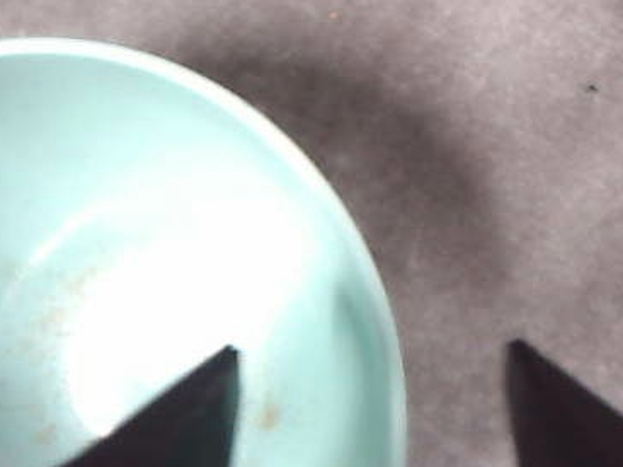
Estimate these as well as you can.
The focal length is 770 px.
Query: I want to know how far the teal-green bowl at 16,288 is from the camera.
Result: roughly 17.7 centimeters
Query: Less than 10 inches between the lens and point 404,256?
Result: yes
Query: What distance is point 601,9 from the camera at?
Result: roughly 16.2 centimeters
